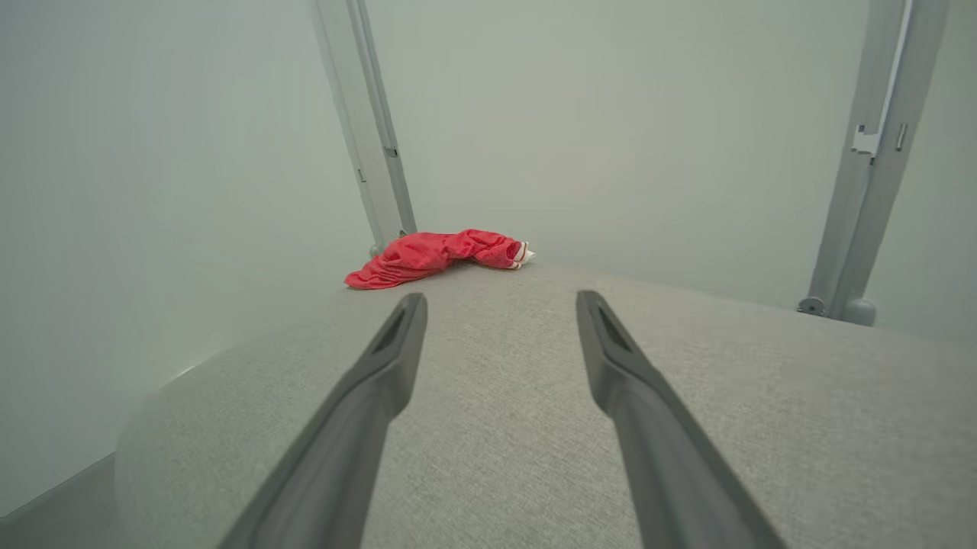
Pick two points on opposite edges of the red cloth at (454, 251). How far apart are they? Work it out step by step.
Real span ≈ 24.3 cm
Edge pixels: (364, 266), (520, 241)
Apparent span = √((520 - 364)² + (266 - 241)²) = 158 px
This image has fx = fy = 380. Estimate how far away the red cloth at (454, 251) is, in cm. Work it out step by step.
Depth = focal length · real span / apparent span = 380 · 24.3 / 158 = 58.4 cm
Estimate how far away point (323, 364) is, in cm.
39.5
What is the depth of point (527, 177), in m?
0.837
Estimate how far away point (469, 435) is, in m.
0.281
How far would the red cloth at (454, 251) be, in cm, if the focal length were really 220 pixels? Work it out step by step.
Depth = focal length · real span / apparent span = 220 · 24.3 / 158 = 33.8 cm
